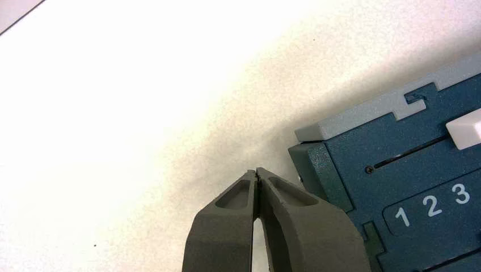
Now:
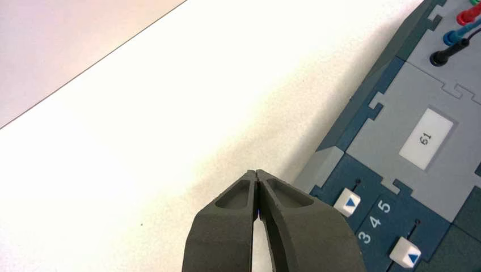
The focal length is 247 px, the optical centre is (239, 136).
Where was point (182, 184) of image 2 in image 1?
[148, 190]
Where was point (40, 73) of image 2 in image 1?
out of view
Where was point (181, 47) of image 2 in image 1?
out of view
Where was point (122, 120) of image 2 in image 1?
[61, 105]
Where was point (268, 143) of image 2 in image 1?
[264, 131]
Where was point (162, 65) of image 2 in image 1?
[111, 23]
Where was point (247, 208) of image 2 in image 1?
on the gripper
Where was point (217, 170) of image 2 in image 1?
[194, 170]
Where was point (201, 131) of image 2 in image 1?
[170, 117]
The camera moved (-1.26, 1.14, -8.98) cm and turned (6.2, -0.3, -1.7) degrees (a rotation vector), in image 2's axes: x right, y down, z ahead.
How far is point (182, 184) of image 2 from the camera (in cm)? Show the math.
In image 1: (148, 190)
Lens distortion: small
Corrected for the turn = (148, 190) rotated by (-6.2, 0.3, 1.7) degrees = (145, 216)
Parallax in x = 145 - 182 = -37 px
Pixels from centre = 145 - 239 = -94 px
Depth = (focal length × move right - pixels from centre × move ahead) / parallax = (247 × (-1.26) - (-94) × (-8.98)) / (-37) = (-311.22 - 844.12) / (-37) = -1155.34 / (-37) = 31.2 cm
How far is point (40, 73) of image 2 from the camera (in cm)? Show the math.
In image 1: out of view, so can't triangulate
Depth ≈ 31.6 cm
